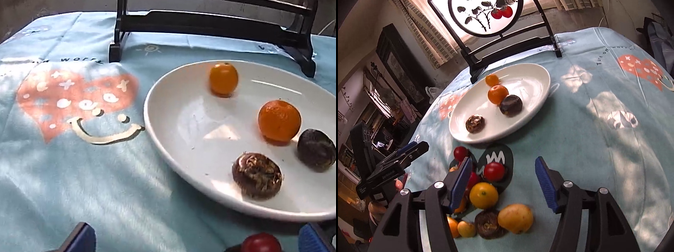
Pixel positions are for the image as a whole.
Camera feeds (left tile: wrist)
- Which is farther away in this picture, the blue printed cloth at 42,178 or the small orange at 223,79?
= small orange
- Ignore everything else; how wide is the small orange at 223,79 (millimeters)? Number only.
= 37
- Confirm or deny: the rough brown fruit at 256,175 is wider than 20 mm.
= Yep.
